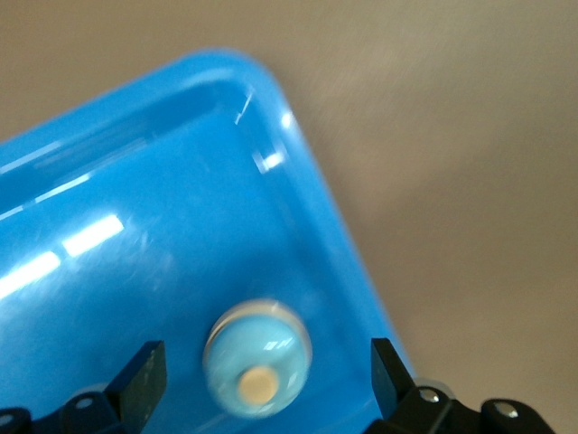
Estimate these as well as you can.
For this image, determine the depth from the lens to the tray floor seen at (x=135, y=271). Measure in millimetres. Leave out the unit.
214

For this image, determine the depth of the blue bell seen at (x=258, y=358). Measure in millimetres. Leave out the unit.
184

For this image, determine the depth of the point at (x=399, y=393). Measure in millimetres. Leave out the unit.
113

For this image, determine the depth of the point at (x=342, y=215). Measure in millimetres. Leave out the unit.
223

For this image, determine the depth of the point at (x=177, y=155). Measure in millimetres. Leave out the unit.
208

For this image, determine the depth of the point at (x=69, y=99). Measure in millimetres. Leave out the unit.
204

